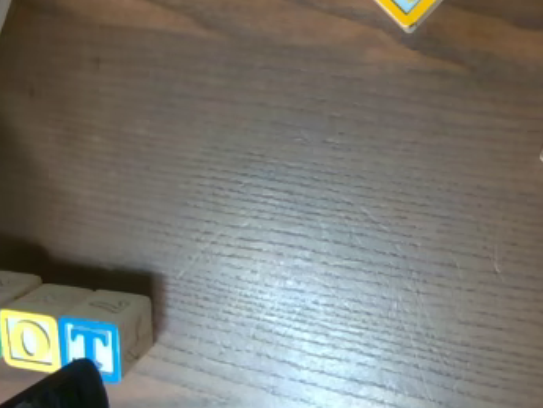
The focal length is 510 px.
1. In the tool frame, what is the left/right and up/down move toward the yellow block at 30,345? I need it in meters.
Left: 0.147 meters, then down: 0.088 meters.
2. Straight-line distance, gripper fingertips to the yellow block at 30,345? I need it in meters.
0.205 meters.
